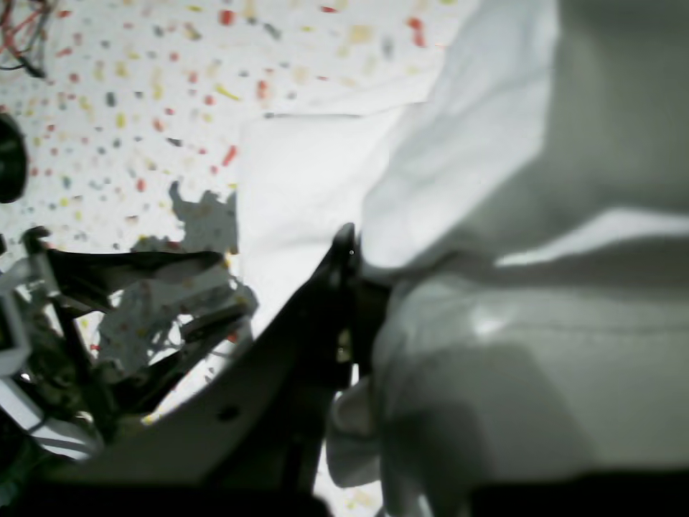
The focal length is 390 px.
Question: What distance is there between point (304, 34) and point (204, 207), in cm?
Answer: Around 16.4 centimetres.

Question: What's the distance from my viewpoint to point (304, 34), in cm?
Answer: Around 28.2 centimetres.

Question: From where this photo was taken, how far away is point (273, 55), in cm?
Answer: Around 29.8 centimetres.

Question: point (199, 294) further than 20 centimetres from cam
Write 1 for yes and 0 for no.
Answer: 1

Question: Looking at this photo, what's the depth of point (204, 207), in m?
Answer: Around 0.356 metres.

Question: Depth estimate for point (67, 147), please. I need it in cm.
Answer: Around 45.0 centimetres.

